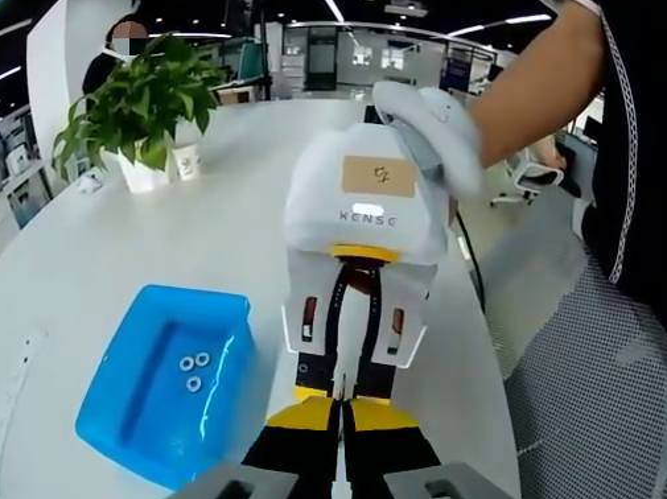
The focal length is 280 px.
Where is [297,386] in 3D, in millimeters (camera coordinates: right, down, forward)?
(-22, 82, 152)

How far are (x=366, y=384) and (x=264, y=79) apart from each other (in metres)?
1.819

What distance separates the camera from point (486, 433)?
0.173m

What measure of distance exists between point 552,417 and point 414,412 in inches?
5.51

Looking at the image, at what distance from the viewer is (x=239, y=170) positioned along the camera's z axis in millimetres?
579

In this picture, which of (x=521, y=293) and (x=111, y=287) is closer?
(x=521, y=293)

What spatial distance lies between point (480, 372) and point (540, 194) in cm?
21.4

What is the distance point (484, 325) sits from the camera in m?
0.266

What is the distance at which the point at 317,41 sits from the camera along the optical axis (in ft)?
15.710

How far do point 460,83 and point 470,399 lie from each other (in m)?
5.956

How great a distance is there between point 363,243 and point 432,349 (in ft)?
0.646

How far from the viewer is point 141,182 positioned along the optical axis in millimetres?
509

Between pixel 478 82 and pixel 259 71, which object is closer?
pixel 259 71

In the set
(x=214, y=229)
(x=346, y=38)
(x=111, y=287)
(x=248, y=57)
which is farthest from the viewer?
(x=346, y=38)

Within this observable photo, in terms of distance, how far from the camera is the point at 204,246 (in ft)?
1.201

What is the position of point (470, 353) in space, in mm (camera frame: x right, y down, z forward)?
(138, 101, 240)

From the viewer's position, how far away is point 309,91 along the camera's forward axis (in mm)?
5421

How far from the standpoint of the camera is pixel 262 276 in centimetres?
32.1

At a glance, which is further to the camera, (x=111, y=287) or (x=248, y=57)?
(x=248, y=57)

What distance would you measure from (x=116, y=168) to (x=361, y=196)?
3.269ft

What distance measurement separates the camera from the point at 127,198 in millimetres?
508

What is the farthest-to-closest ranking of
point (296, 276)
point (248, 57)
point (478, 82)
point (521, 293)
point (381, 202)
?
point (478, 82)
point (248, 57)
point (521, 293)
point (296, 276)
point (381, 202)

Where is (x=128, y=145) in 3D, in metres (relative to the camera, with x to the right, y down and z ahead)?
(-0.368, -0.197, 0.379)
